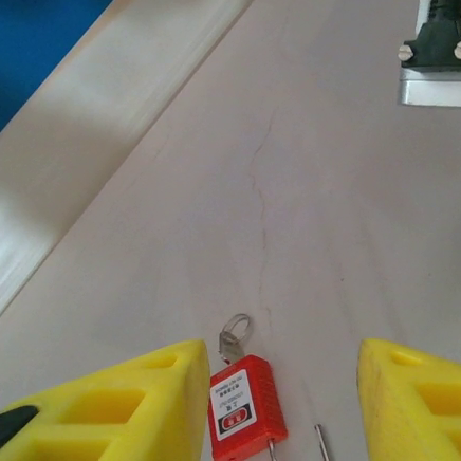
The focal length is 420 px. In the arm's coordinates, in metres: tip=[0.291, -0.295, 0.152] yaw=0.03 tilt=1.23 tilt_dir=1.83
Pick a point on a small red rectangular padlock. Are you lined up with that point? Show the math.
Small red rectangular padlock: at (247, 426)
Going straight down, the gripper lands at: (452, 457)
Error right in the picture ≈ -0.095 m
Error up in the picture ≈ 0.021 m
Picture right, in the arm's axes = (cos(yaw), sin(yaw)) = (cos(0.03), sin(0.03)) = (1.000, 0.030)
Picture up, in the arm's axes = (-sin(yaw), cos(yaw)) = (-0.030, 1.000)
Move = error right × picture right + error up × picture up = -0.095 × (1.000, 0.030) + 0.021 × (-0.030, 1.000) = (-0.096, 0.018) m
Goal = tip + move = (0.291, -0.295) + (-0.096, 0.018) = (0.195, -0.277) m
Distance to move = √((-0.096)² + 0.018²) = 0.098 m
Lined up (within 0.02 m)? 0.098 ≥ 0.02, so no
